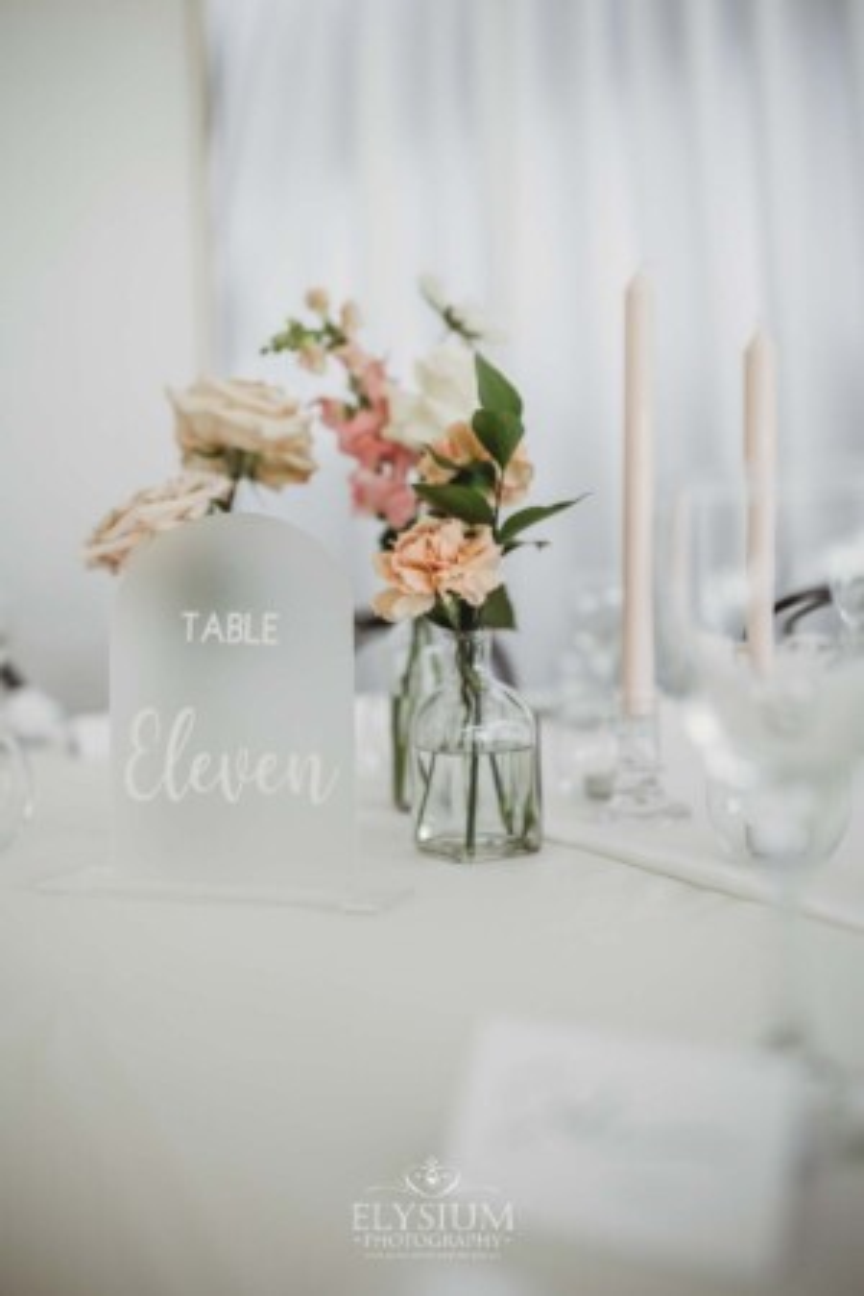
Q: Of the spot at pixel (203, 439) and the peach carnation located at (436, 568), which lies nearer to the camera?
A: The peach carnation located at (436, 568)
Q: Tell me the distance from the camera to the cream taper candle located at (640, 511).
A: 1137 mm
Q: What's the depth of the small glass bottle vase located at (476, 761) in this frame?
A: 1059 mm
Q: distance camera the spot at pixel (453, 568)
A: 1014 mm
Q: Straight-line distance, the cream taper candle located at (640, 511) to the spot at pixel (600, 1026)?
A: 384 mm
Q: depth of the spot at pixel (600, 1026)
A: 825 mm
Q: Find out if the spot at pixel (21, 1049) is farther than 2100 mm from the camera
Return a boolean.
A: False
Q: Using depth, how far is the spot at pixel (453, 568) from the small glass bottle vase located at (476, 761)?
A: 105 mm
